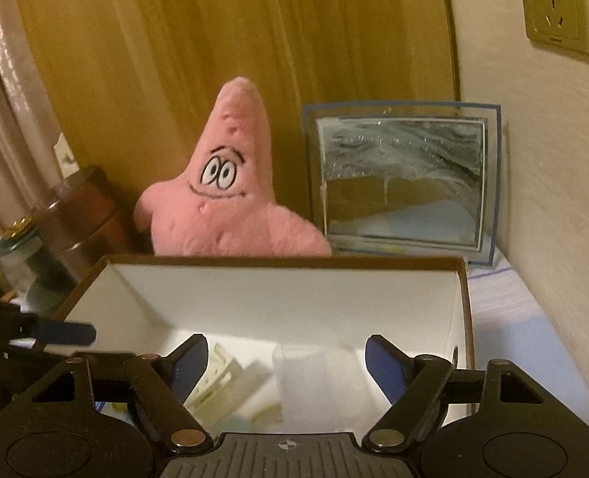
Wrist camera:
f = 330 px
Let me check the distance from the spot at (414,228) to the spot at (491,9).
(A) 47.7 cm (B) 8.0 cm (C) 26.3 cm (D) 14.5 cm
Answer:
C
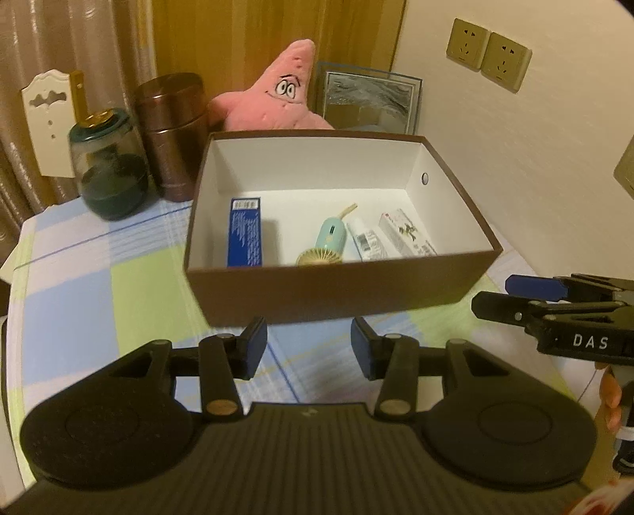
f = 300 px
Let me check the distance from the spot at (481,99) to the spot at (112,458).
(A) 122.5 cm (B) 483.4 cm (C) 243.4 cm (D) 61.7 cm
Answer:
D
